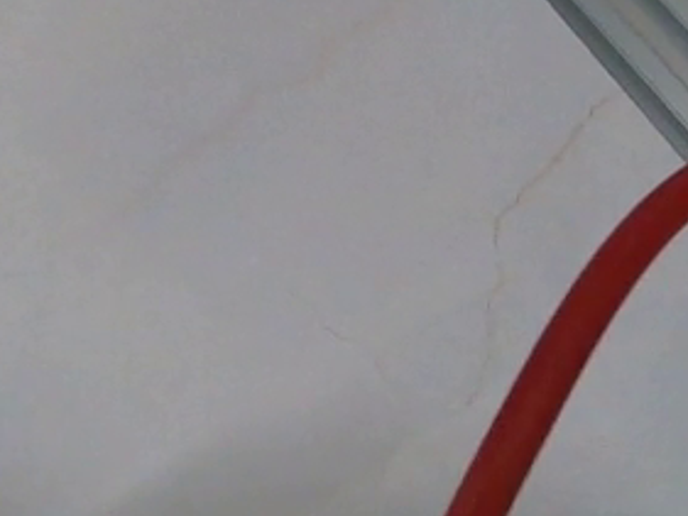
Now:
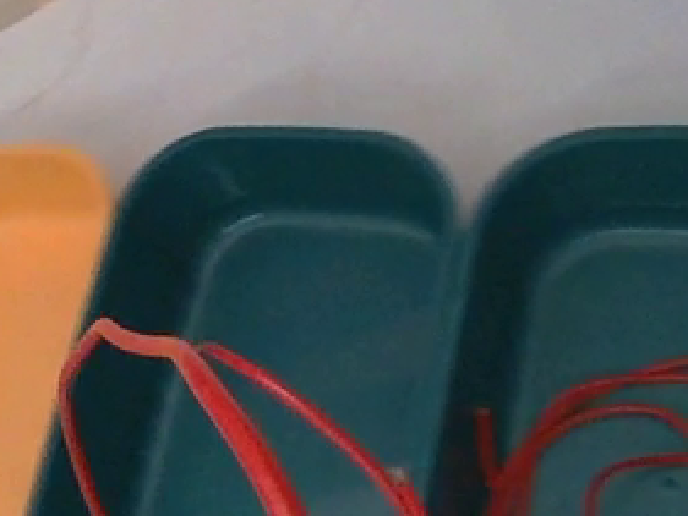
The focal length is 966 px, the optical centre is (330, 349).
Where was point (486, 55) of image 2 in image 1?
[36, 427]
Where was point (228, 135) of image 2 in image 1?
out of view
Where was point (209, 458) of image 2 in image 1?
out of view
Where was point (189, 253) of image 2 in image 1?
out of view
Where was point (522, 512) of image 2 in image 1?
out of view
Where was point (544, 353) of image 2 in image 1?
out of view
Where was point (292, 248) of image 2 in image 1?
out of view
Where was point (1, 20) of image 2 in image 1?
out of view
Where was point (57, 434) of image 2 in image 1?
out of view
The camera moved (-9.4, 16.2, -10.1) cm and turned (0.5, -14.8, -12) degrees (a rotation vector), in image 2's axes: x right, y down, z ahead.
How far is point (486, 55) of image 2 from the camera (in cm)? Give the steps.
Match in image 1: (36, 427)
Lens distortion: small
Corrected for the turn = (36, 427) rotated by (-0.5, 14.8, 12) degrees = (282, 397)
Disparity in y = 397 - 55 = 342 px
Pixels from centre = 397 - 349 = 48 px
Depth = (focal length · move down - pixels from centre · move ahead) / disparity = (966 · 16.2 - 48 · (-10.1)) / 342 = (15649.2 - (-484.8)) / 342 = 16134 / 342 = 47.2 cm
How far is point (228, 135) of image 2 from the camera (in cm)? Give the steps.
Match in image 1: out of view, so can't triangulate
Depth ≈ 42.7 cm
